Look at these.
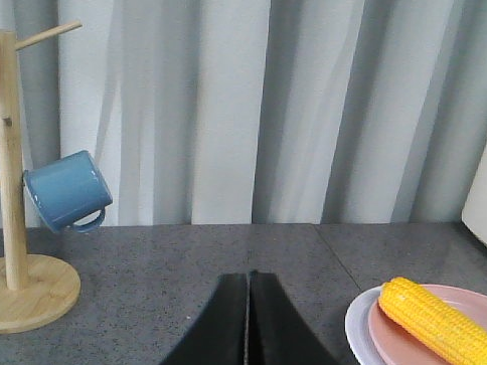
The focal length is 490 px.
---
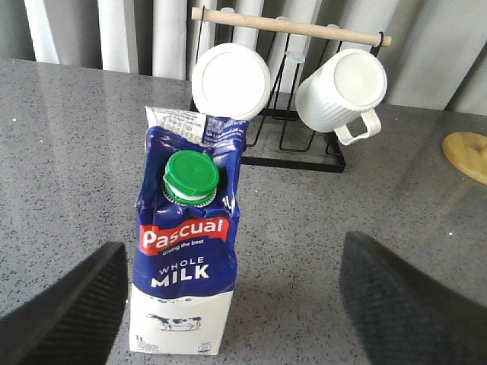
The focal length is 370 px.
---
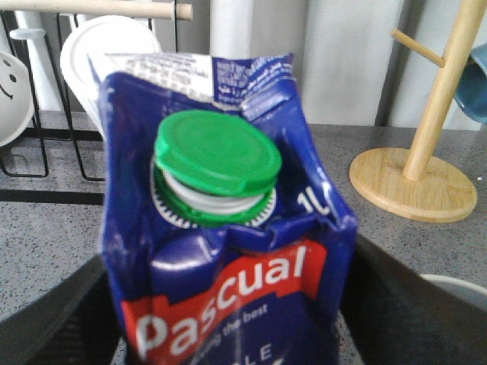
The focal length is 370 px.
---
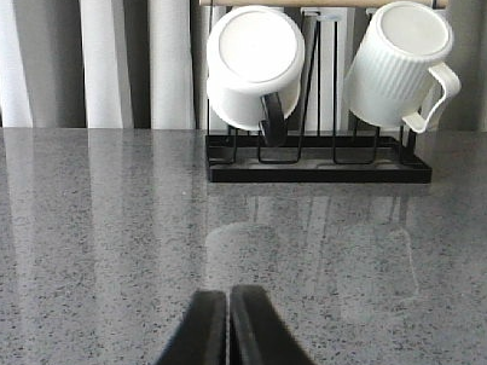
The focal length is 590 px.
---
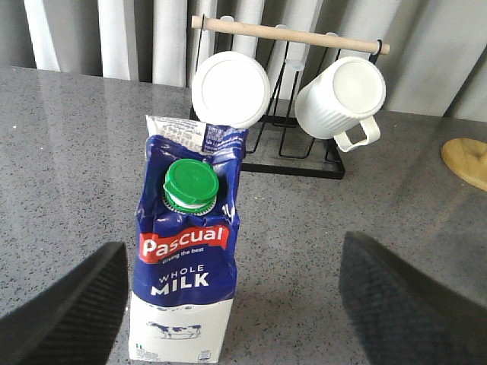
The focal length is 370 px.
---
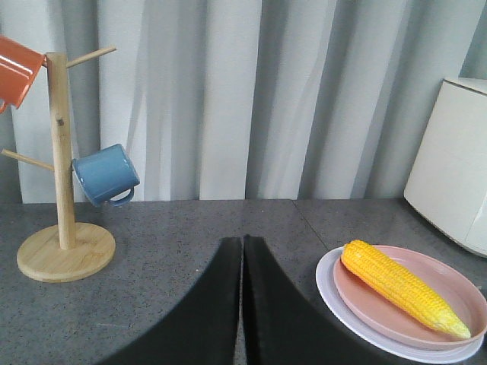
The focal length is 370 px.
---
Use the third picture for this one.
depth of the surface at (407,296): 3.0 in
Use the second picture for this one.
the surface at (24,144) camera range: 18.5 in
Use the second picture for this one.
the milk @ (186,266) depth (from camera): 9.1 in
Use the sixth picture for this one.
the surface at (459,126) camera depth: 28.3 in
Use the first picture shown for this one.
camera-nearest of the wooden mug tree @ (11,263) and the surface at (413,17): The wooden mug tree @ (11,263)
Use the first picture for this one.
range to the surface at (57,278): 22.9 in
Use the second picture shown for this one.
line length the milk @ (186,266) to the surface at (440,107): 26.0 in
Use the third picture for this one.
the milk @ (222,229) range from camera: 3.0 in
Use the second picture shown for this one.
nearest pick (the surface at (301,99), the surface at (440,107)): The surface at (301,99)
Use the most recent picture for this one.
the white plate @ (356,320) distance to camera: 18.5 in
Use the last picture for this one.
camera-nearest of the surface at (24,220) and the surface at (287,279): The surface at (287,279)
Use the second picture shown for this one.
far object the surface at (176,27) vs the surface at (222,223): The surface at (176,27)
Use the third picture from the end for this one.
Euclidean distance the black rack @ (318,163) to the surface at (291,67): 6.2 in
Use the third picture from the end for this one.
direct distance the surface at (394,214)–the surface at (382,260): 3.6 in
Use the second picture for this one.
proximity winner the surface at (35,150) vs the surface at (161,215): The surface at (161,215)
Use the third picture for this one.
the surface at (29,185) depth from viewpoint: 15.0 in
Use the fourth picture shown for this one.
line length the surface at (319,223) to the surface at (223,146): 8.9 in
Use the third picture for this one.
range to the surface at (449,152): 19.9 in
